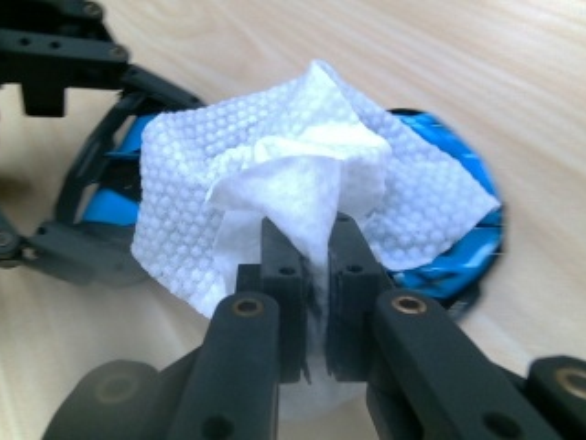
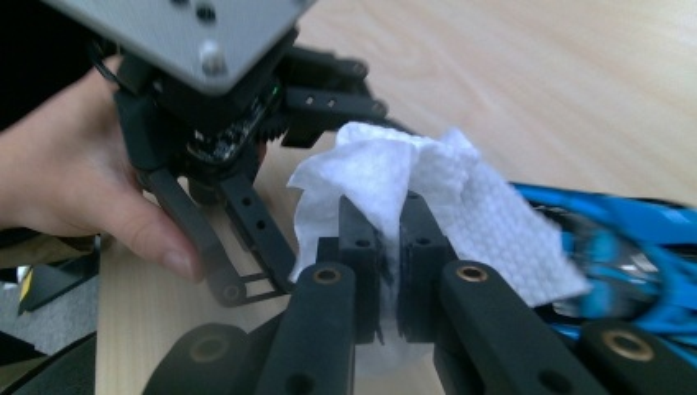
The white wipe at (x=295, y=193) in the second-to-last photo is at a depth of 3.6 inches.
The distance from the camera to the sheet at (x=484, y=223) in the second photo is 4.0 inches.
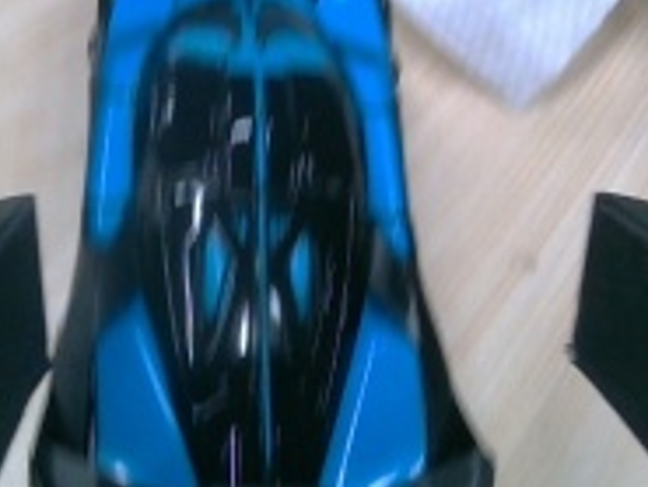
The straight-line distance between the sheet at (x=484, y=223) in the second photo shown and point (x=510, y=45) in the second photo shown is 7.1 inches.
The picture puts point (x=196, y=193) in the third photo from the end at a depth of 4.1 inches.
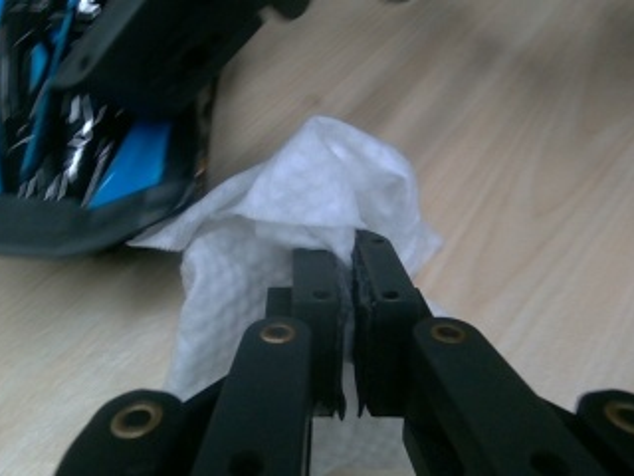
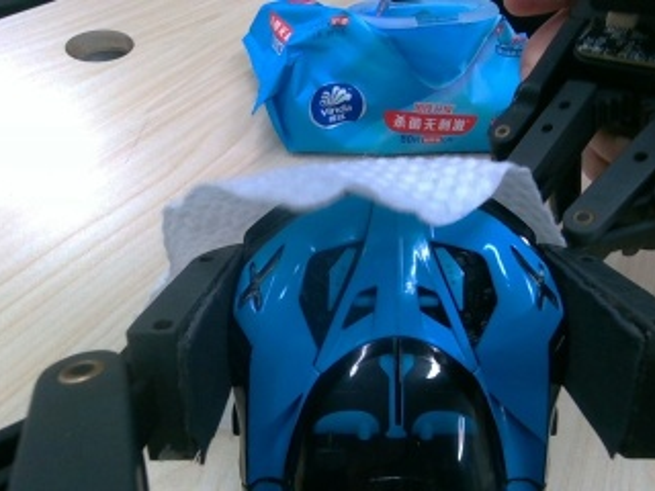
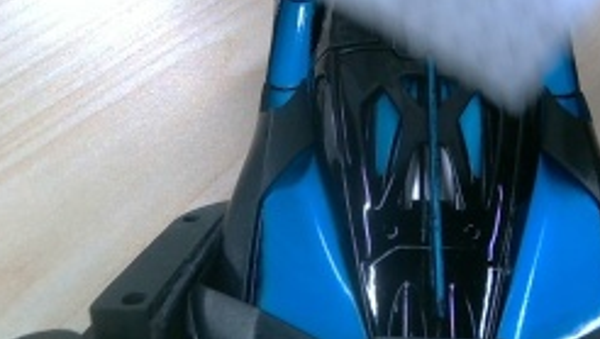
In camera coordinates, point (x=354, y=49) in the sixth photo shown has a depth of 3.4 inches.
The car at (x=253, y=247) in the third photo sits 5.1 inches from the camera.
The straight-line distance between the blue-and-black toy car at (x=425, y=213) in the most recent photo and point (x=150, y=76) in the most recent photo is 3.7 inches.
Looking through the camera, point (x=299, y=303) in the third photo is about 5.1 inches away.
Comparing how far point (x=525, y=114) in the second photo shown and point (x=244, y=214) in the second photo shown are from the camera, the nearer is point (x=244, y=214) in the second photo shown.
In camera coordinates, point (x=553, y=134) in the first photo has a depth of 5.9 inches.
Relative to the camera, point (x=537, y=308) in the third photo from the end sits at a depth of 5.2 inches.
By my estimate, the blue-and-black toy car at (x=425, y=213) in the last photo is 2.9 inches from the camera.
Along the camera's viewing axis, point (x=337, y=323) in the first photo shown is 3.1 inches out.
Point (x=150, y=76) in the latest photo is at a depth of 5.7 inches.
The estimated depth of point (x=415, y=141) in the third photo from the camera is 7.3 inches.
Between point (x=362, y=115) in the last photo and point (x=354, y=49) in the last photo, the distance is 0.5 inches.
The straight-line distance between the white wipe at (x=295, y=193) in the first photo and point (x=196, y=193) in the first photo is 1.1 inches.
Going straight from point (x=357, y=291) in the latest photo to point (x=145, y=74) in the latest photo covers 3.8 inches.
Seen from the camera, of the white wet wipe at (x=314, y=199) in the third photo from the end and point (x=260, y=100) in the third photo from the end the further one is point (x=260, y=100) in the third photo from the end.
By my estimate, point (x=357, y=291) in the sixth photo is 2.8 inches from the camera.
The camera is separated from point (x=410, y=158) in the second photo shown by 3.6 inches.
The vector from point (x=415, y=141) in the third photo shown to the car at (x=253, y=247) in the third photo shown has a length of 2.8 inches.
